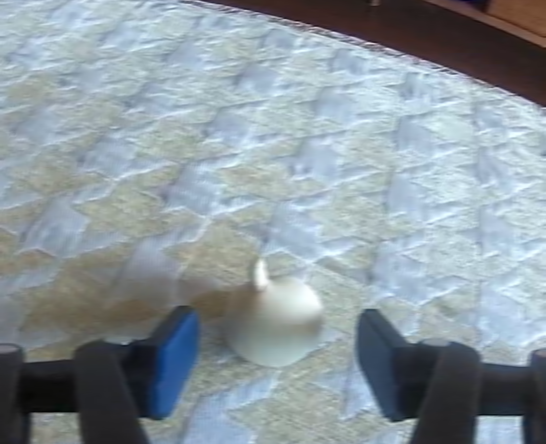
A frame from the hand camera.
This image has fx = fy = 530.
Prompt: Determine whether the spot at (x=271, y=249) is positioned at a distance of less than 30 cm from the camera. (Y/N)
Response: Y

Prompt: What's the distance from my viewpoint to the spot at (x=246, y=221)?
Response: Approx. 20.7 cm

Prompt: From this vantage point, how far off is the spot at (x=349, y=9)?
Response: Approx. 140.6 cm

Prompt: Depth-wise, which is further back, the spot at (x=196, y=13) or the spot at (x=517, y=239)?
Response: The spot at (x=196, y=13)

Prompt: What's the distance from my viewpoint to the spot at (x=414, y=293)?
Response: Approx. 19.3 cm

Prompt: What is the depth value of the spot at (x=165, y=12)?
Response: Approx. 31.0 cm

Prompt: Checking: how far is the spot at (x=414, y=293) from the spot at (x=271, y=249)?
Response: Approx. 5.7 cm

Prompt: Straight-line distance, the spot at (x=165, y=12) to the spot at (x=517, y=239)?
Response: Approx. 24.5 cm

